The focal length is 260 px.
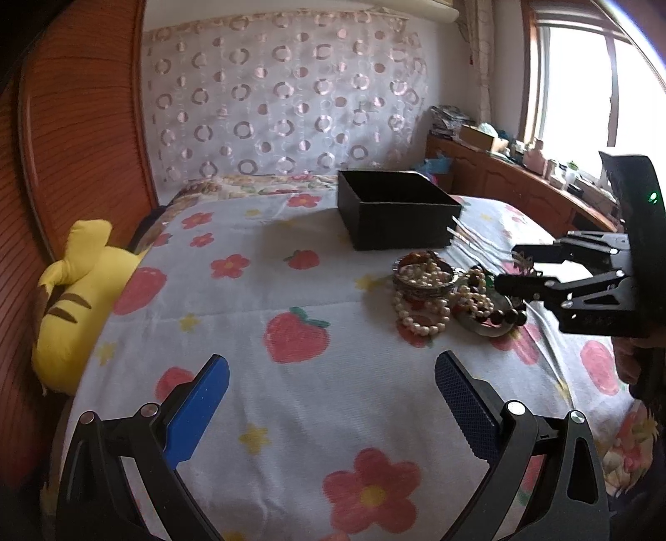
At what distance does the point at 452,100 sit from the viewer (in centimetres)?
169.9

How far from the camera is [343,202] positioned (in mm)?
313

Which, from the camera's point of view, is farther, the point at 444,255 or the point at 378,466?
the point at 444,255

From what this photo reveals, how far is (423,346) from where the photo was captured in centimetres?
17.9

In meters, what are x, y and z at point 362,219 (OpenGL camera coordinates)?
(0.030, 0.063, -0.249)

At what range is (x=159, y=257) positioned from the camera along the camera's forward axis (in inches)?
10.30

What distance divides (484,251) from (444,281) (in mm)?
133

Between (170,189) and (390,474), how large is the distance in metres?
2.322

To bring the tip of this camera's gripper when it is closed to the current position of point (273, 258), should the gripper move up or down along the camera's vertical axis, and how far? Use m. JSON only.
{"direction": "up", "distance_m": 0.060}

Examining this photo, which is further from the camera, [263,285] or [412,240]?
[412,240]

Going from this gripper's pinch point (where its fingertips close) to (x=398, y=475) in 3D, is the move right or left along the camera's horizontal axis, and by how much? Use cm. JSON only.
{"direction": "right", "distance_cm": 3.7}

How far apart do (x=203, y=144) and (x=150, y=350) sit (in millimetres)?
2026

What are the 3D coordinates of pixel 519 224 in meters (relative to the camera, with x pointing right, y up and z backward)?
(0.350, 0.111, -0.377)

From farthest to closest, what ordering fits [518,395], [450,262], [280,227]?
[280,227], [450,262], [518,395]

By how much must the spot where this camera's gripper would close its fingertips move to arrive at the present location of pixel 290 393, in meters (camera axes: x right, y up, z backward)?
(-0.026, -0.034, -0.019)

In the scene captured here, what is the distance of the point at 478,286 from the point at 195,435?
24.1cm

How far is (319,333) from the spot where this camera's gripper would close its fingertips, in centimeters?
5.8

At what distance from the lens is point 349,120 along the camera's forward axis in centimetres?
174.5

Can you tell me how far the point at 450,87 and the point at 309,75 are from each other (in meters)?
1.258

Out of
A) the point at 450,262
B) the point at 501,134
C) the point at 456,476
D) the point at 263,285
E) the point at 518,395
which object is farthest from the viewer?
the point at 501,134

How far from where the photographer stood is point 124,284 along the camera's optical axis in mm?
413

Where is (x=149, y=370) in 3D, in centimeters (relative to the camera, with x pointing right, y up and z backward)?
(-13.8, -6.5, -14.8)

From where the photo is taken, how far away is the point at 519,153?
1301mm

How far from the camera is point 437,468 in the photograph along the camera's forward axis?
0.109 meters

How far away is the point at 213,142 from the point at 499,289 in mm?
2101

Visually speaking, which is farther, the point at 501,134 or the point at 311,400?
the point at 501,134

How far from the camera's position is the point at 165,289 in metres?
0.217
